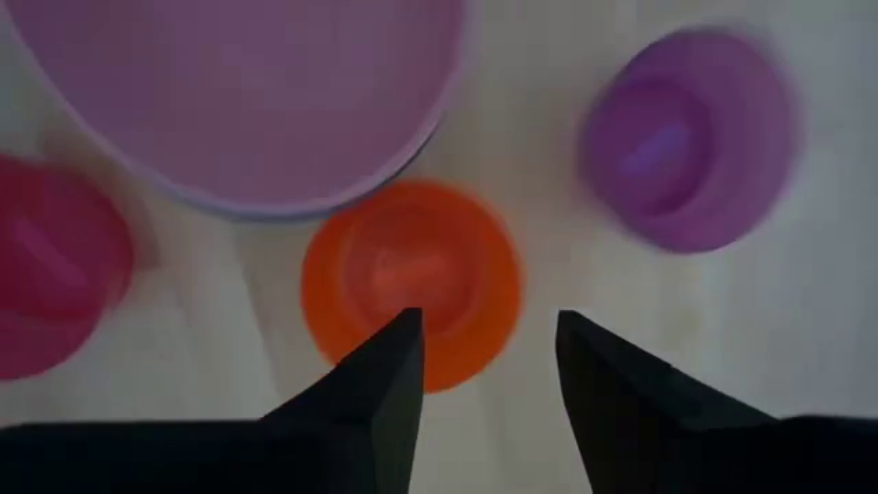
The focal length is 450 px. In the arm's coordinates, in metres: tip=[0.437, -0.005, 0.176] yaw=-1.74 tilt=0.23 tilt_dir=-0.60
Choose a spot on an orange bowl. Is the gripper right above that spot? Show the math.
Orange bowl: at (413, 280)
Where the gripper would land: (430, 238)
Error right in the picture ~ -0.011 m
Error up in the picture ~ -0.027 m
Picture right, in the arm's axes = (cos(yaw), sin(yaw)) = (cos(-1.74), sin(-1.74)) = (-0.168, -0.986)
Picture up, in the arm's axes = (-sin(yaw), cos(yaw)) = (0.986, -0.168)
Move = error right * picture right + error up * picture up = -0.011 * (-0.168, -0.986) + (-0.027) * (0.986, -0.168) = (-0.025, 0.015) m
New position = tip + move = (0.437, -0.005) + (-0.025, 0.015) = (0.412, 0.010) m
Distance to move = sqrt((-0.025)**2 + 0.015**2) = 0.029 m
Lined up (within 0.02 m)? 0.029 >= 0.02, so no
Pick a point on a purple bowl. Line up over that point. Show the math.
Purple bowl: at (686, 137)
Where the gripper would land: (430, 238)
Error right in the picture ~ 0.161 m
Error up in the picture ~ 0.062 m
Picture right, in the arm's axes = (cos(yaw), sin(yaw)) = (cos(-1.74), sin(-1.74)) = (-0.168, -0.986)
Picture up, in the arm's axes = (-sin(yaw), cos(yaw)) = (0.986, -0.168)
Move = error right * picture right + error up * picture up = 0.161 * (-0.168, -0.986) + 0.062 * (0.986, -0.168) = (0.034, -0.169) m
New position = tip + move = (0.437, -0.005) + (0.034, -0.169) = (0.471, -0.174) m
Distance to move = sqrt(0.034**2 + (-0.169)**2) = 0.172 m
Lined up before moving (within 0.02 m)? 0.172 >= 0.02, so no
